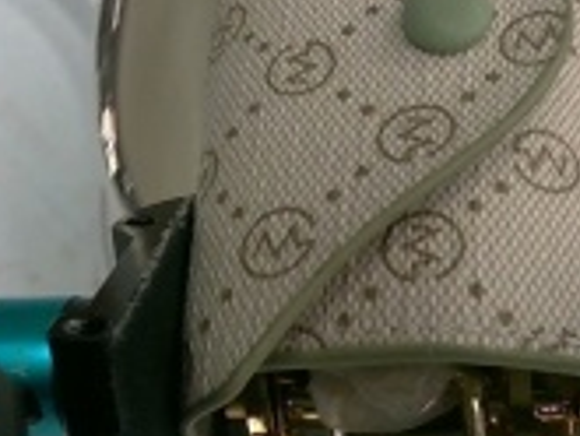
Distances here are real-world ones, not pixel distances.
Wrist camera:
Straight-line distance, the spot at pixel (370,349) to the spot at pixel (293,103): 3 centimeters.
Looking at the spot at pixel (5,318) and the spot at pixel (19,209), what sits nearer the lens is the spot at pixel (5,318).
Of the spot at pixel (117,174) and the spot at pixel (282,184), nearest the camera position is the spot at pixel (282,184).
The depth of the spot at pixel (370,349) is 8 centimeters.
Relative to the camera, the spot at pixel (293,103) sits at a depth of 9 centimeters.
The spot at pixel (293,332) appears at a camera distance of 8 centimeters.
The distance from the spot at pixel (117,174) to the spot at pixel (282,184) is 4 centimeters.
